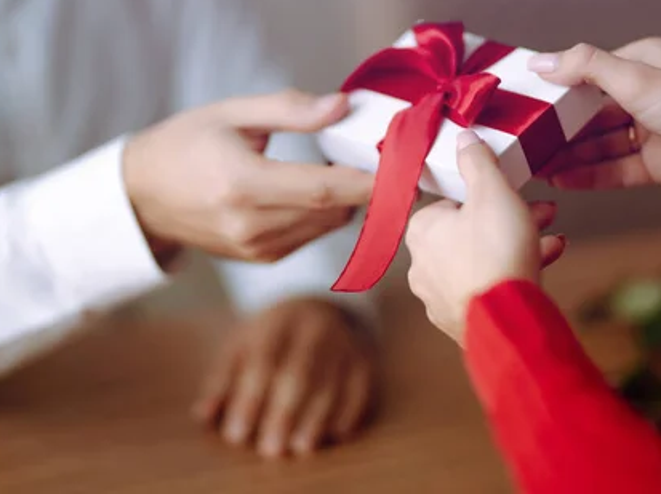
What is the longest measurement of the white gift box seen at (444, 149)?
A. 20.7 cm B. 13.5 cm
Answer:
B. 13.5 cm
Please tell me the depth of the ribbon tail as seen from the camera.
A. 58.2 cm B. 108.1 cm
Answer:
A. 58.2 cm
Guess how far the white gift box seen at (444, 149) is from the lens.
A. 27.0 cm B. 58.2 cm
Answer:
B. 58.2 cm
